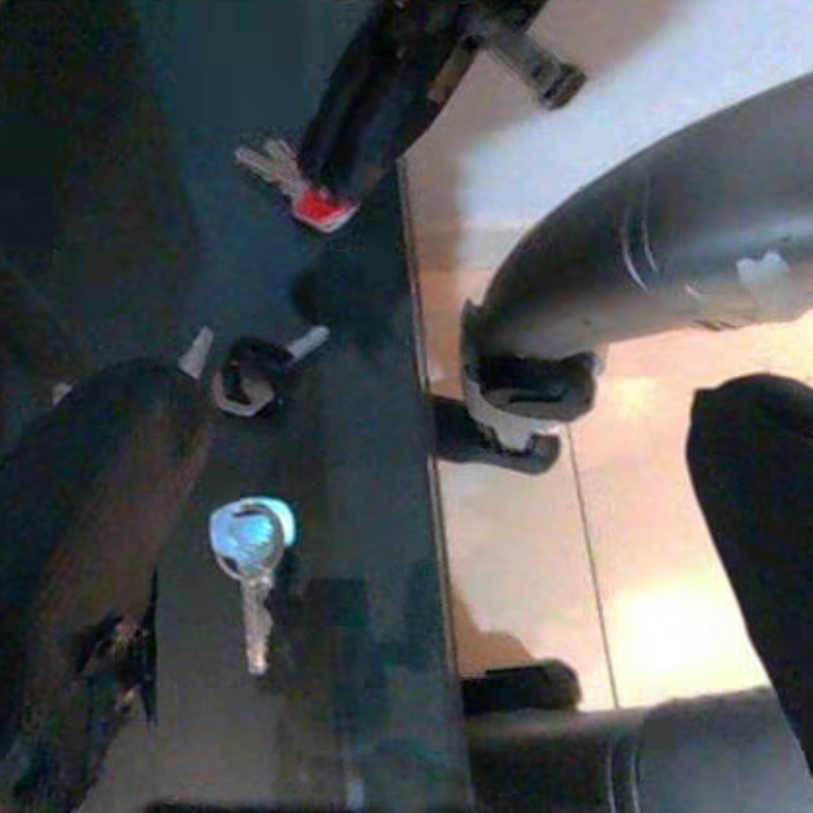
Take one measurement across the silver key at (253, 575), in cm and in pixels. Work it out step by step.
Physical size ≈ 5.6 cm
Endpoints: (253, 498), (253, 673)
Apparent size = 673 - 498 = 175 px
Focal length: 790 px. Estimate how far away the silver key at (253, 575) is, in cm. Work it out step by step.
Depth = focal length * physical size / apparent size = 790 * 5.6 / 175 = 25.3 cm
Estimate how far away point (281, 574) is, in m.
0.265
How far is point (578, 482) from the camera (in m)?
0.861
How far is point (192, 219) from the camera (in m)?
0.302
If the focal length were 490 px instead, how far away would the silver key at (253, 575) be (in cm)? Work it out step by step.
Depth = focal length * physical size / apparent size = 490 * 5.6 / 175 = 15.7 cm
